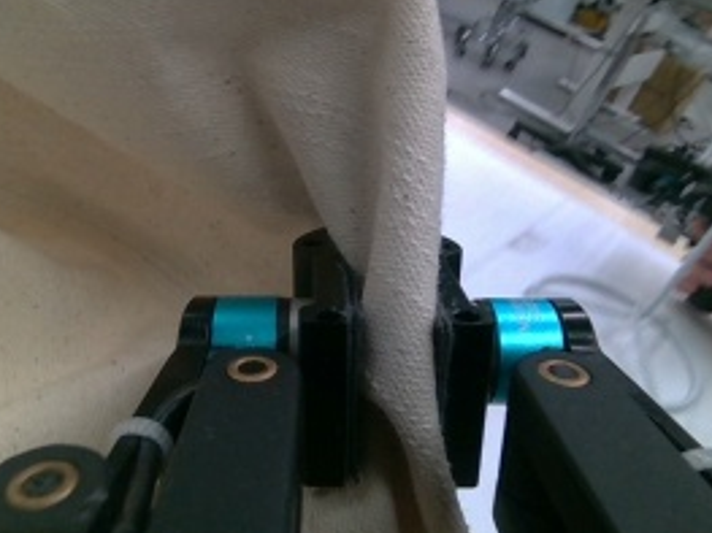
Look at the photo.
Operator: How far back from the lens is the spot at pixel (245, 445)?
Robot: 60 mm
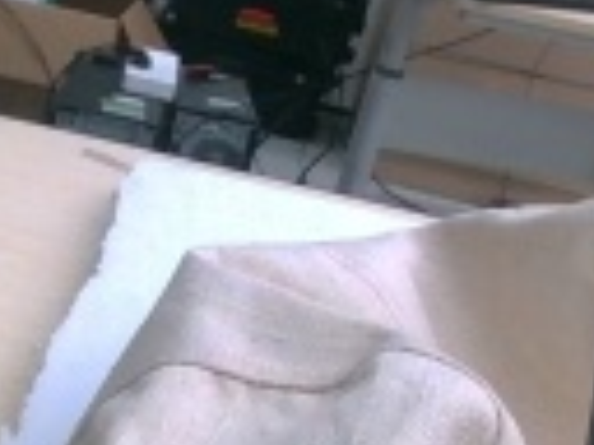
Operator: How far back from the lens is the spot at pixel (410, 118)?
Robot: 2041 mm
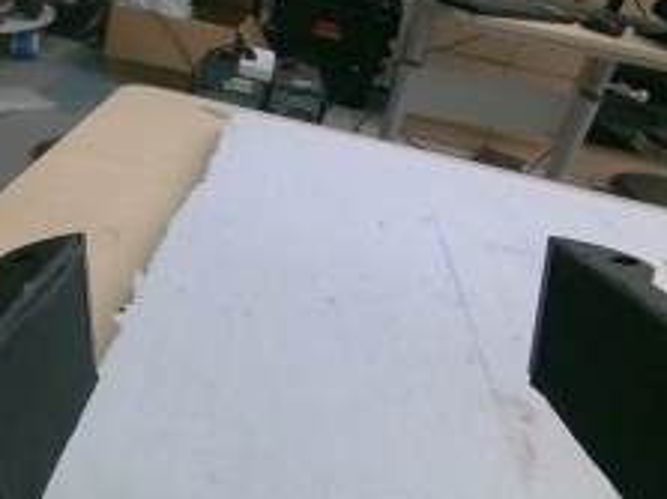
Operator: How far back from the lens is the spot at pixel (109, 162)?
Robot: 377 mm
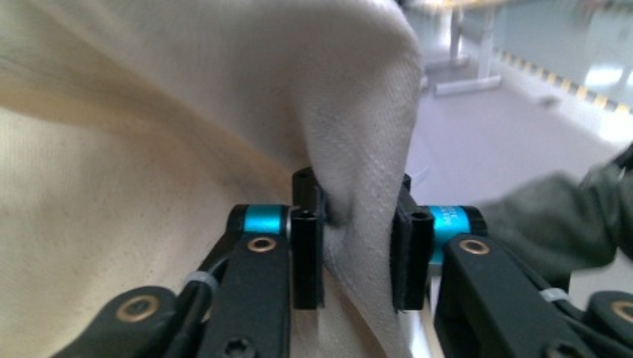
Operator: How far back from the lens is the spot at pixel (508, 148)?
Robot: 1758 mm
